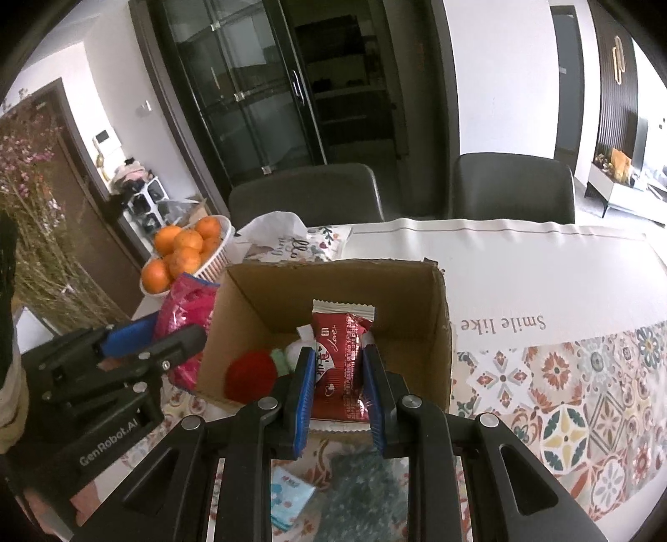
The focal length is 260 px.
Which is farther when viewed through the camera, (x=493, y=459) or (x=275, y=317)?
(x=275, y=317)

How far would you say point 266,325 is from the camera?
1.190 ft

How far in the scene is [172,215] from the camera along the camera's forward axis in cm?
142.7

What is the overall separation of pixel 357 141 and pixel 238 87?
6.547 ft

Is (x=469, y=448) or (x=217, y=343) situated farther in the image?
(x=217, y=343)

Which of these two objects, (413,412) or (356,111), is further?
(356,111)

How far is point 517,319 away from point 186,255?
566mm

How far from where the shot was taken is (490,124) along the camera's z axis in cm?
90.0

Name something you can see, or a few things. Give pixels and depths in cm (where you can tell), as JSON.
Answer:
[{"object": "patterned tablecloth", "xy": [584, 395]}, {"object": "box", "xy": [433, 317]}, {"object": "dark red snack packet", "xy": [339, 354], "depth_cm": 11.7}, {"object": "red plush ball", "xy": [250, 375], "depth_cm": 26.9}]

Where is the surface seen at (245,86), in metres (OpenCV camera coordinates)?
(-0.500, -1.096, 1.016)

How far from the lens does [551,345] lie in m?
0.270

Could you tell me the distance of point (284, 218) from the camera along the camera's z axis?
407 mm

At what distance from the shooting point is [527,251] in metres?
0.390

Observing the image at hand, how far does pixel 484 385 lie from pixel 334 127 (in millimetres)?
3169

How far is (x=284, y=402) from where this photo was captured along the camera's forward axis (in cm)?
8.1

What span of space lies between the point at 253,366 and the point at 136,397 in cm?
21.4

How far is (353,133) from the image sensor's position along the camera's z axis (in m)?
2.694

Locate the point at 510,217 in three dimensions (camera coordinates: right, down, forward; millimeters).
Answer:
(401, -161, 484)
